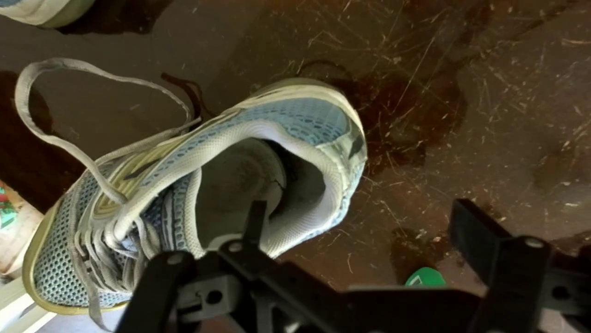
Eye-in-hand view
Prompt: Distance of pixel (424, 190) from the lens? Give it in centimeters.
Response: 24.1 cm

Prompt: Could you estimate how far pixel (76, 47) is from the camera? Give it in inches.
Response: 10.2 in

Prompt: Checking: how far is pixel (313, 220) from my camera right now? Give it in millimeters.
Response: 163 mm

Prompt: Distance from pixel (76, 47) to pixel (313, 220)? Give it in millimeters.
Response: 232 mm

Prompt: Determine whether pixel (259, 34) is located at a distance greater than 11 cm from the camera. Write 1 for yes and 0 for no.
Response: 1

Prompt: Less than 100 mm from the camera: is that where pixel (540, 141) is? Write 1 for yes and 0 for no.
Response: 0

